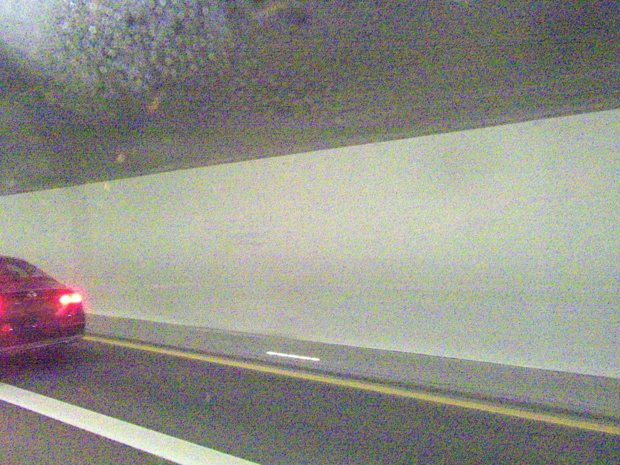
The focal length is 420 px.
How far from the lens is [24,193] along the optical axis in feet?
35.5

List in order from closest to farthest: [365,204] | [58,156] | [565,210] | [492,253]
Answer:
[565,210] < [492,253] < [365,204] < [58,156]

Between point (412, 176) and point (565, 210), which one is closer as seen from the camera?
point (565, 210)

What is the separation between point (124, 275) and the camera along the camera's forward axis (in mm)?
9217

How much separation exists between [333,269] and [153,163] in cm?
436

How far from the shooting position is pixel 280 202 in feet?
24.3

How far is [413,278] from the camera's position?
636cm

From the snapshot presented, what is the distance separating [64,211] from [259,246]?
5972mm

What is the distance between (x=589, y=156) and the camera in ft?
17.7

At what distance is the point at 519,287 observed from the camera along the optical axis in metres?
5.77

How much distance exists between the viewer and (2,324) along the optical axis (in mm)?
4062

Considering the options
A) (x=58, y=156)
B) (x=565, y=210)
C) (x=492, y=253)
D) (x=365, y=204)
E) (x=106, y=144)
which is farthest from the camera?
(x=58, y=156)

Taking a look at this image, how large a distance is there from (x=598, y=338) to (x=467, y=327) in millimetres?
1408

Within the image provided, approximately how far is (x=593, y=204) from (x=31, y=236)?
1255cm

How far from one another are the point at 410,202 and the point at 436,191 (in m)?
0.39

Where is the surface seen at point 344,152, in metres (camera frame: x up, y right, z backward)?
(1.18, 0.51, -6.65)

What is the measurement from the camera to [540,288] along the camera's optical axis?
5653mm

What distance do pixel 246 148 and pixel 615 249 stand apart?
540 centimetres

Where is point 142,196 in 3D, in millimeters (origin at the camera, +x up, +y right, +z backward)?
(745, -3658, -8885)

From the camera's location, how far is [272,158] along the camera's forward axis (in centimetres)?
724

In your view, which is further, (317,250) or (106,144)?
(106,144)

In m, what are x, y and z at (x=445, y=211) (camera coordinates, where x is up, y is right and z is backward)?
(0.27, 1.90, -6.20)

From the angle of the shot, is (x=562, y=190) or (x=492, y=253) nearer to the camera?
(x=562, y=190)
